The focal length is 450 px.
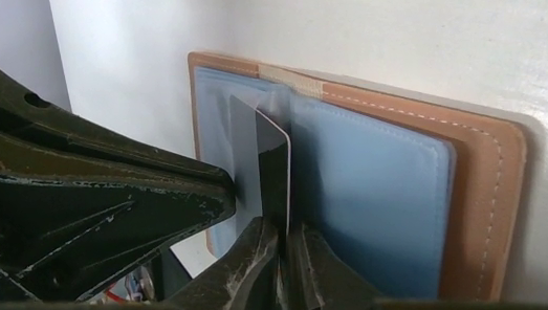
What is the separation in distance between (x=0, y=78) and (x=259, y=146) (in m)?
0.099

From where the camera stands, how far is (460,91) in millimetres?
95

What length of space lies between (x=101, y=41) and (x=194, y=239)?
0.644ft

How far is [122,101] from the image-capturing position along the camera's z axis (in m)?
0.357

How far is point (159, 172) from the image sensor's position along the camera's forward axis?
0.171 meters

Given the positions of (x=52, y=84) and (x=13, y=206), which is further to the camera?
(x=52, y=84)

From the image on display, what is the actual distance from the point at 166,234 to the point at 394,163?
0.100 meters

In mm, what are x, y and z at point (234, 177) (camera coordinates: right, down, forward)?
(-16, 9, 187)

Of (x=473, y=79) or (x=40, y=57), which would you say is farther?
(x=40, y=57)

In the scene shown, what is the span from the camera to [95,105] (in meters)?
0.463

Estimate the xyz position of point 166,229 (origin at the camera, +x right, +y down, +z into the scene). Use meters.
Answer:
(-0.041, 0.029, 0.175)

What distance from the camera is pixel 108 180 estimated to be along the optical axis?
159 mm

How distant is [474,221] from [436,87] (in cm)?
3.1

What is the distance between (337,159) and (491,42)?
57mm

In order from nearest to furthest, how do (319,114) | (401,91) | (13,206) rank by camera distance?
(401,91) → (319,114) → (13,206)

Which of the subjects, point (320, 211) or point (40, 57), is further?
point (40, 57)

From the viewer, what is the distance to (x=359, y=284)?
8.8 centimetres

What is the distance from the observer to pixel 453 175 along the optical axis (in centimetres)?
10.1

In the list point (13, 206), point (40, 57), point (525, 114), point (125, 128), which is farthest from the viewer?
point (40, 57)

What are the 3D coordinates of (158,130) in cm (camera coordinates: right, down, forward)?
(-7.3, -1.5, 29.0)

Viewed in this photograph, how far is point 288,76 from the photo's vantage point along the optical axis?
150 mm

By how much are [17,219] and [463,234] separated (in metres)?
0.147

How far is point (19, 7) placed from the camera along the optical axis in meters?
0.599
